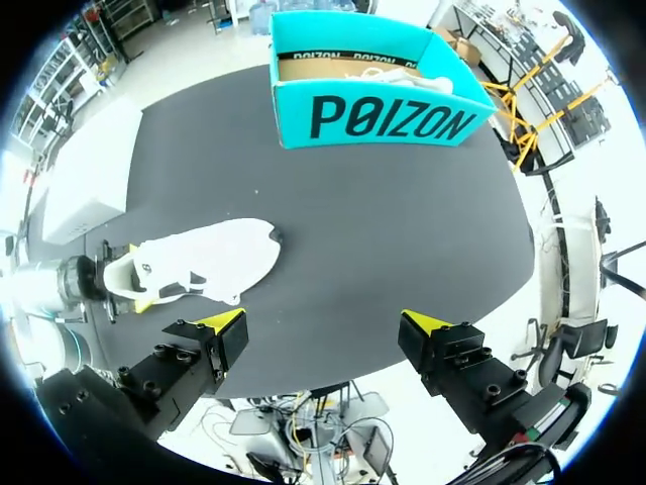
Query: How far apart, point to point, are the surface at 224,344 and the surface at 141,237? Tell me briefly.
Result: 39.2 cm or so.
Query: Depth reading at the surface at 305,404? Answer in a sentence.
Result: The depth is 82.2 cm.
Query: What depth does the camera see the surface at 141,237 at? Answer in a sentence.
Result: It's about 30.4 cm away.
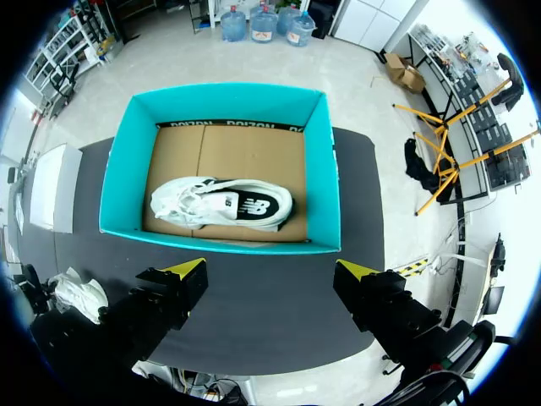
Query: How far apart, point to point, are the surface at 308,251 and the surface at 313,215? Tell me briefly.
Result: 13.8 cm or so.
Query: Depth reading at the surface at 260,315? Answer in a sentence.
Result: The depth is 35.2 cm.
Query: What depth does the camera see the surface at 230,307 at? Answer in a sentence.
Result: It's about 34.8 cm away.
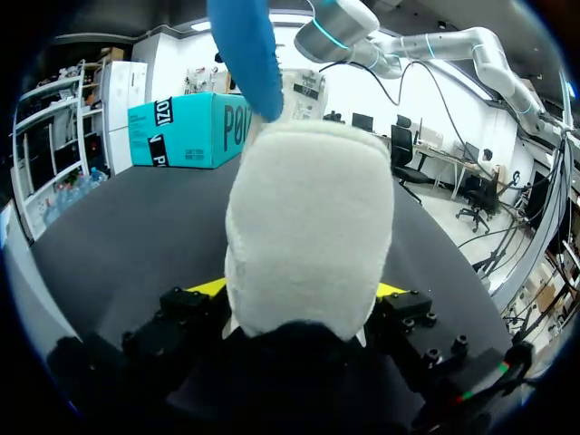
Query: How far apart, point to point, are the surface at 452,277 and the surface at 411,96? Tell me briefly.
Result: 360.1 cm or so.
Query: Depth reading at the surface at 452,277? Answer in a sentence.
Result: The depth is 15.5 cm.
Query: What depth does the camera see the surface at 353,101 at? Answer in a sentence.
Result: It's about 258.5 cm away.
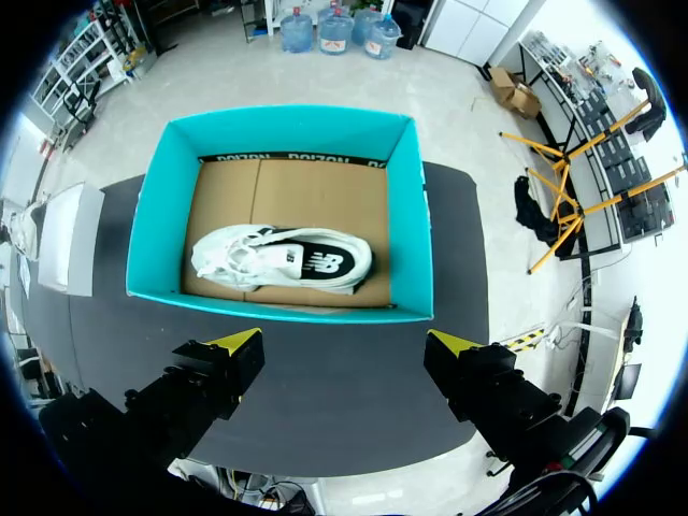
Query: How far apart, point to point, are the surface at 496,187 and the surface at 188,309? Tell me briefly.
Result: 188.2 cm or so.
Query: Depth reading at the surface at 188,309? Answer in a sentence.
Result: The depth is 34.8 cm.
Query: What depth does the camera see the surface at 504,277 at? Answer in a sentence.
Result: It's about 128.6 cm away.
